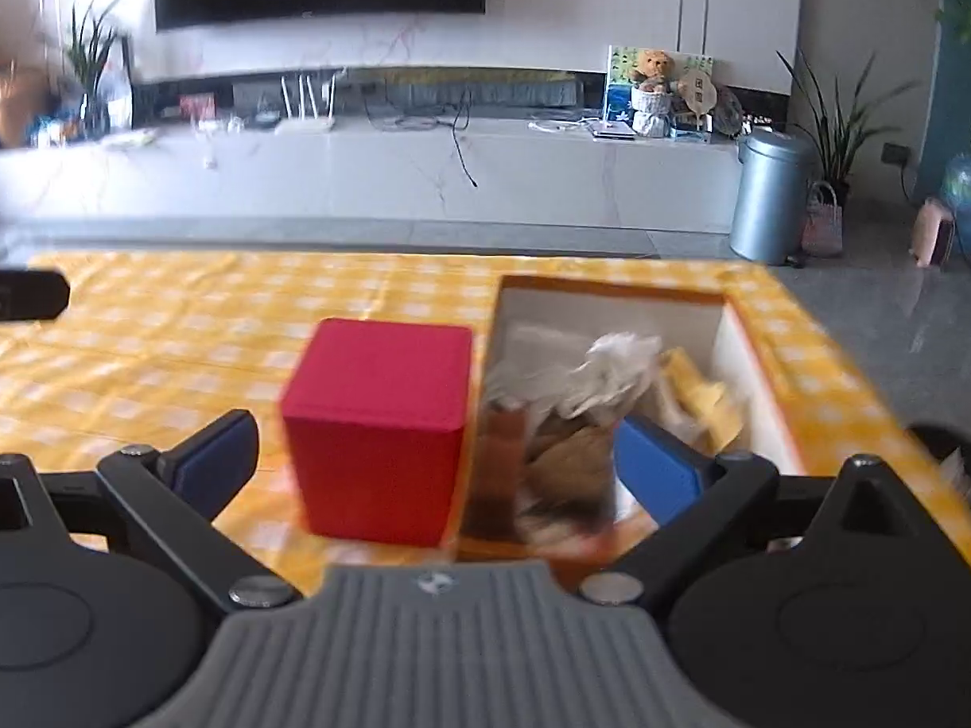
### The yellow cloth at x=162, y=342 and the red cube box at x=374, y=400: distance?
A: 8 centimetres B: 17 centimetres C: 37 centimetres
C: 37 centimetres

### Roughly how long would you say the red cube box at x=374, y=400 is?
A: 16 centimetres B: 9 centimetres C: 5 centimetres D: 27 centimetres
A: 16 centimetres

### will need to grip the red cube box at x=374, y=400, how wide is it
A: 6 centimetres B: 3 centimetres C: 11 centimetres D: 1 centimetre
C: 11 centimetres

